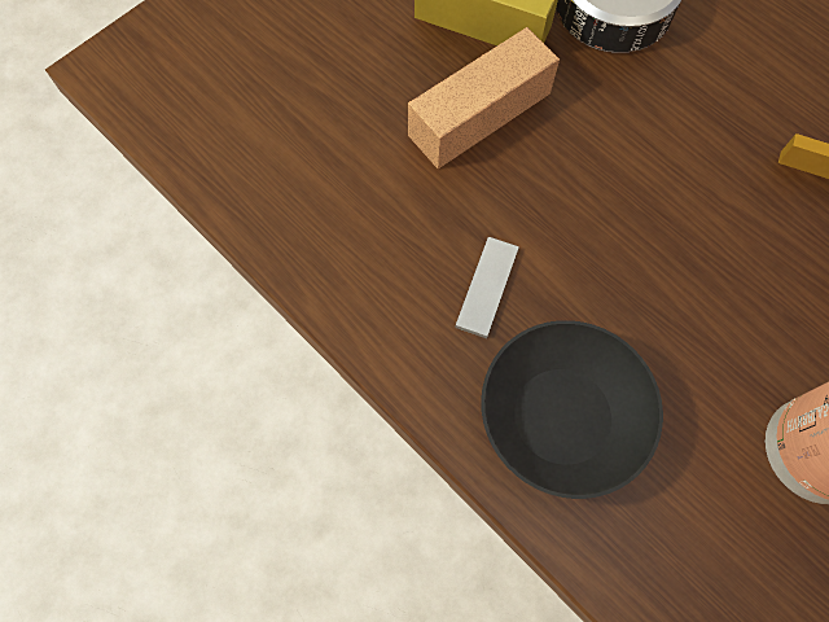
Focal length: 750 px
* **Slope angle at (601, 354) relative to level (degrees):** 50
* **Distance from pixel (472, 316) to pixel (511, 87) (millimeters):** 149
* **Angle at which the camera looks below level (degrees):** 70
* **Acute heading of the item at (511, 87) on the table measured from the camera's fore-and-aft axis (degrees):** 52
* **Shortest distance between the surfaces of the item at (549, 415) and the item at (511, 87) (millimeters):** 131
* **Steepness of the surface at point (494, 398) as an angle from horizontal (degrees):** 53
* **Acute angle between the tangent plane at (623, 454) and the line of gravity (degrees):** 43
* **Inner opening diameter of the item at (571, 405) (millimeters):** 97
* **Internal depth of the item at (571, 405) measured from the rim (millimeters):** 26
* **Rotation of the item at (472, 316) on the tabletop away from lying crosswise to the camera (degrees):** 70
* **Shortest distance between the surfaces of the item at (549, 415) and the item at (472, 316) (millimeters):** 22
